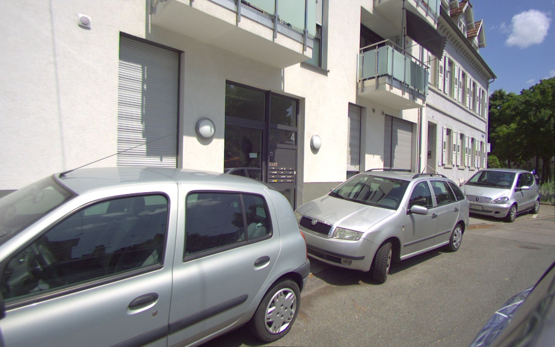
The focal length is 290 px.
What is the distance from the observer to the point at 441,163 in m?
14.4

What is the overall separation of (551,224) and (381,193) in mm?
6100

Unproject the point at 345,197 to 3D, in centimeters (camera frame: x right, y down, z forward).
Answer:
(119, 44, 480)

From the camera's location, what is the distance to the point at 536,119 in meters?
29.4

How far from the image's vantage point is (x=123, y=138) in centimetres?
479

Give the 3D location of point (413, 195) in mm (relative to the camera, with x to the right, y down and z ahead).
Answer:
(2575, 446, 5294)

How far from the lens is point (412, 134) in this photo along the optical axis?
484 inches

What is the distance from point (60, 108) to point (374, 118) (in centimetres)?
867

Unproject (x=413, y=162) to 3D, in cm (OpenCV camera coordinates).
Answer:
(603, -32, 1239)

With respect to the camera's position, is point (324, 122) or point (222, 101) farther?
point (324, 122)

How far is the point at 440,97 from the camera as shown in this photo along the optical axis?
1409 centimetres

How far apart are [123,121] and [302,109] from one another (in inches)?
171

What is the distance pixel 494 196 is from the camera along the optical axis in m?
9.09

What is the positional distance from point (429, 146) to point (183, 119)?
1311 centimetres

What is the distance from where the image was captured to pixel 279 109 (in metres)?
9.18

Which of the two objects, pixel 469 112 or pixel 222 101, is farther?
pixel 469 112

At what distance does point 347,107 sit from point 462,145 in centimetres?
1282

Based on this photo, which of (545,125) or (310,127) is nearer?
(310,127)

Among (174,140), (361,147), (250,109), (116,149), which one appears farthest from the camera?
(250,109)

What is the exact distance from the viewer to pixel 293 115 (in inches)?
306

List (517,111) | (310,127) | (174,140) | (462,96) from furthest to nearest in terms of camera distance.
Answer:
(517,111), (462,96), (310,127), (174,140)

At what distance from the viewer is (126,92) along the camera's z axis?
4.79 m

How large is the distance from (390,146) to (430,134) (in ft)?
15.9
